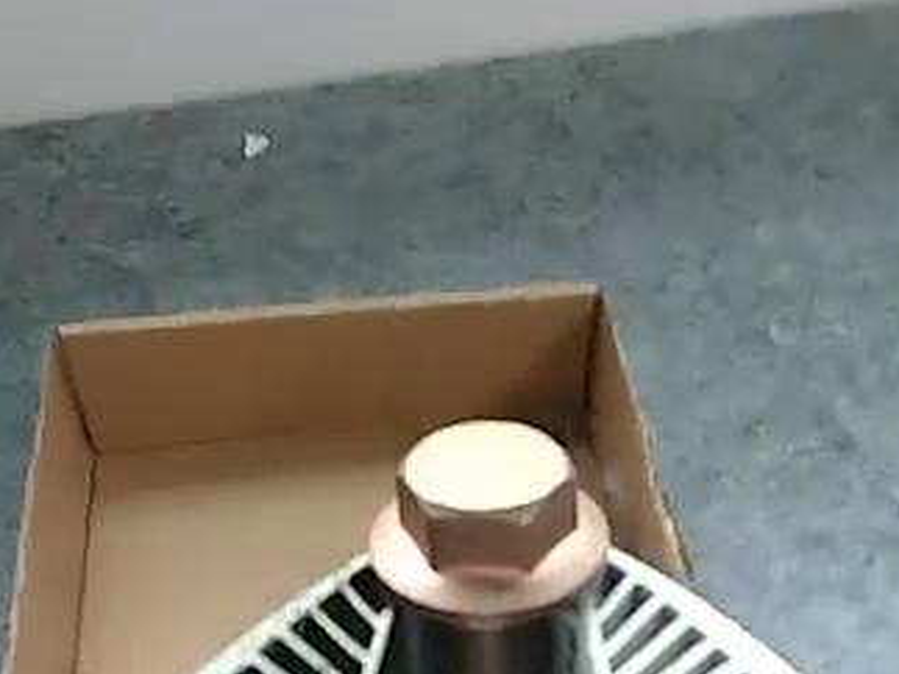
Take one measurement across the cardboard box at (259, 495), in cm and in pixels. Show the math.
Real size: about 16.6 cm
Edge pixels: (15, 596), (618, 349)
Apparent size = sqrt((618 - 15)^2 + (596 - 349)^2) = 652 px
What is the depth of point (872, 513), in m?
0.375
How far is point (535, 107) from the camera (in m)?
0.490
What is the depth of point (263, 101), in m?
0.483
